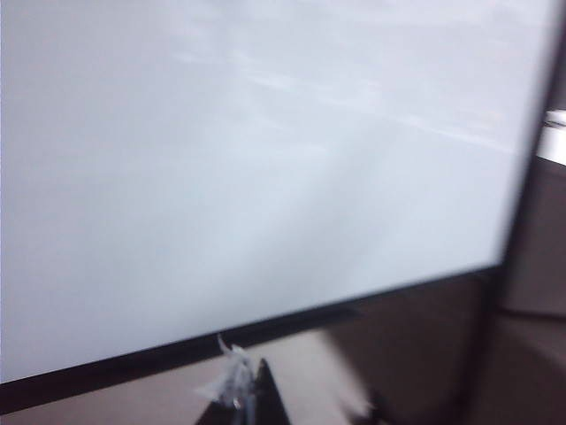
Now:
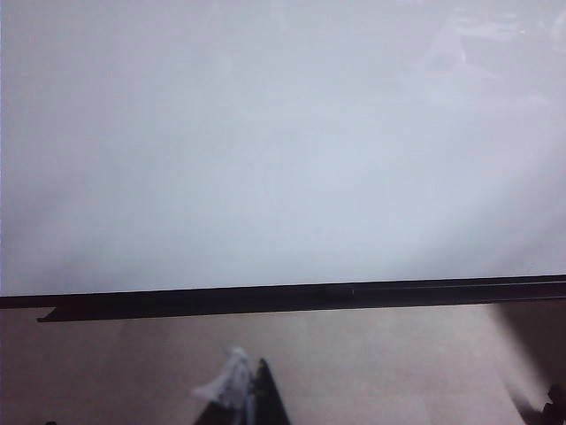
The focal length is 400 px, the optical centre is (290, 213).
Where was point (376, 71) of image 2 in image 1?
[140, 148]
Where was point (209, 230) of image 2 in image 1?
out of view
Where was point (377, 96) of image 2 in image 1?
[145, 170]
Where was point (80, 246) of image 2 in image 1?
out of view
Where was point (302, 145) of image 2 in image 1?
[73, 220]
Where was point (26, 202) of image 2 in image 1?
out of view
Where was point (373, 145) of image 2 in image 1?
[150, 214]
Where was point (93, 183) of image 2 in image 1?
out of view
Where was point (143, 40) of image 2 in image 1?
out of view
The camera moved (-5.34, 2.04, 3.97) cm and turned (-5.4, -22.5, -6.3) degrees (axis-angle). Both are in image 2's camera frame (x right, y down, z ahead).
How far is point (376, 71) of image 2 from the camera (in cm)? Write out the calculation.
Same point in image 1: (140, 148)
Lens distortion: small
Corrected for the turn = (140, 148) rotated by (5.4, 22.5, 6.3) degrees = (312, 106)
Parallax in x = 312 - 376 = -64 px
Pixels from centre = 312 - 290 = 22 px
Depth = (focal length * move right - pixels from centre * move ahead) / parallax = (400 * (-5.34) - 22 * 3.97) / (-64) = (-2136 - 87.34) / (-64) = -2223.34 / (-64) = 34.7 cm
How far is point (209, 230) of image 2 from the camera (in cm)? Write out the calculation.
Same point in image 1: out of view, so can't triangulate
Depth by eye ≈ 43.3 cm
